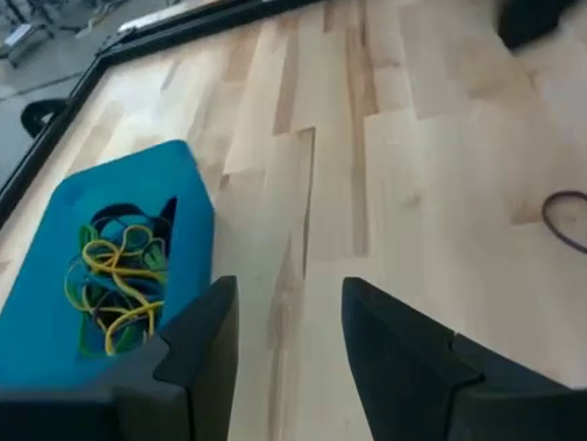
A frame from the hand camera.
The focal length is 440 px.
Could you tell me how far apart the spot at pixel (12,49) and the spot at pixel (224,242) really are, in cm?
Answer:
About 455.3 centimeters, straight-line.
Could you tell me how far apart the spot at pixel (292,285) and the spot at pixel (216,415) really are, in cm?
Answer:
About 22.5 centimeters, straight-line.
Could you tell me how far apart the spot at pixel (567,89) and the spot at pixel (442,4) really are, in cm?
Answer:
About 19.8 centimeters, straight-line.
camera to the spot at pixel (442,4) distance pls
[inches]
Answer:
That's 19.2 inches.
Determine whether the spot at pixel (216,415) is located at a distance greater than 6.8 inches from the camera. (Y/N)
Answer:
N.
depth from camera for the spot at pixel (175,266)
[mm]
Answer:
About 259 millimeters.
